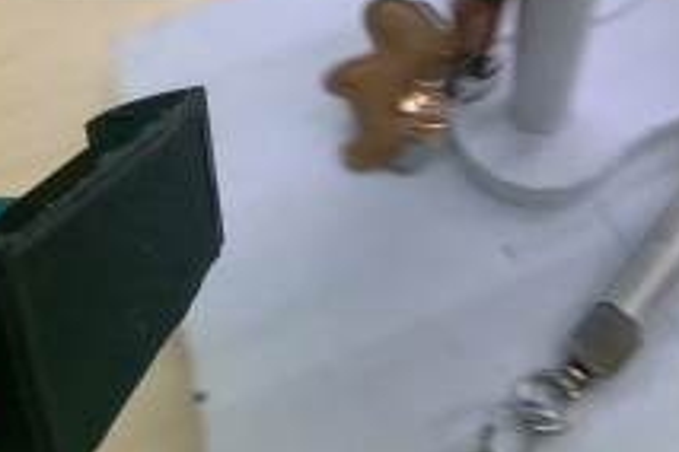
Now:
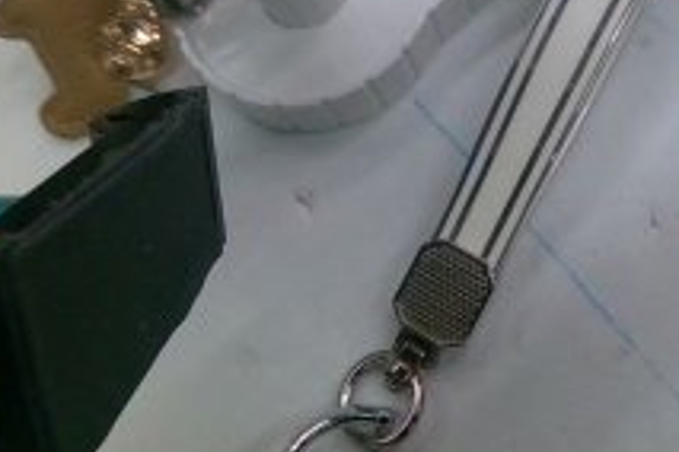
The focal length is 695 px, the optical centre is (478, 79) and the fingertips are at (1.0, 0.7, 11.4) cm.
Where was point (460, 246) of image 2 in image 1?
[620, 309]
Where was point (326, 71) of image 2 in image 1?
[547, 168]
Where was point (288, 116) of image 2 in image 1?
[516, 192]
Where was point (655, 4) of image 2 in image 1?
out of view
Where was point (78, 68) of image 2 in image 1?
[377, 124]
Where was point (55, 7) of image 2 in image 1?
[373, 81]
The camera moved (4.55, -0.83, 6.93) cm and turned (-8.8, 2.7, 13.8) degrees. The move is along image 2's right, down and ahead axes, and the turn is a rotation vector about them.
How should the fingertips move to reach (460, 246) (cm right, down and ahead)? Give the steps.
Same point in image 1: (620, 309)
Lens distortion: small
Corrected for the turn = (620, 309) rotated by (8.8, -2.7, -13.8) degrees = (618, 160)
Disparity in x = 618 − 460 = 158 px
Pixels from centre = 618 − 478 = 140 px
Depth = (focal length × move right − pixels from centre × move ahead) ÷ disparity = (695 × 4.55 − 140 × 6.93) ÷ 158 = (3162.25 − 970.2) ÷ 158 = 2192.05 ÷ 158 = 13.9 cm
Right of the camera = (x − centre x) × depth ÷ focal length = (460 − 478) × 13.9 ÷ 695 = -0.4 cm
Down from the camera = (y − centre y) × depth ÷ focal length = (246 − 79) × 13.9 ÷ 695 = 3.3 cm
Offset = (right, down, depth) − fingertips = (-0.4, 3.3, 13.9) − (1.0, 0.7, 11.4) = (-1.4, 2.6, 2.5) cm
Between the fingers? no
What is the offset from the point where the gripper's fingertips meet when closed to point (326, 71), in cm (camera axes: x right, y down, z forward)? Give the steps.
Same point in image 1: (547, 168)
Lens distortion: small
Corrected for the turn = (547, 168) rotated by (8.8, -2.7, -13.8) degrees = (520, 47)
Disparity in x = 520 − 326 = 194 px
Pixels from centre = 520 − 478 = 42 px
Depth = (focal length × move right − pixels from centre × move ahead) ÷ disparity = (695 × 4.55 − 42 × 6.93) ÷ 194 = (3162.25 − 291.06) ÷ 194 = 2871.19 ÷ 194 = 14.8 cm
Right of the camera = (x − centre x) × depth ÷ focal length = (326 − 478) × 14.8 ÷ 695 = -3.2 cm
Down from the camera = (y − centre y) × depth ÷ focal length = (71 − 79) × 14.8 ÷ 695 = -0.2 cm
Offset = (right, down, depth) − fingertips = (-3.2, -0.2, 14.8) − (1.0, 0.7, 11.4) = (-4.2, -0.9, 3.4) cm
Between the fingers? no
